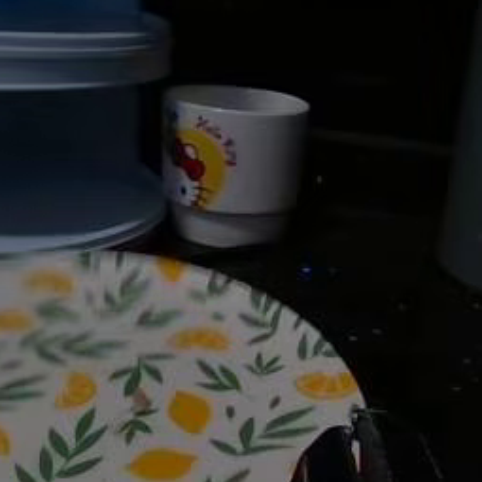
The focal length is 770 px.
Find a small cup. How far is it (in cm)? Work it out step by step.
Pixel: (231, 138)
Endpoints: (163, 163), (299, 170)
Size in pixels = √((299 − 163)² + (170 − 163)²) = 136 px
Real size ≈ 7.7 cm
Distance from the camera = focal length × real size / size in pixels = 770 × 7.7 / 136 = 43.6 cm
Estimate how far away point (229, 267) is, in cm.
42.3
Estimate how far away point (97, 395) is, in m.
0.261
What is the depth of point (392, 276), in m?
0.444
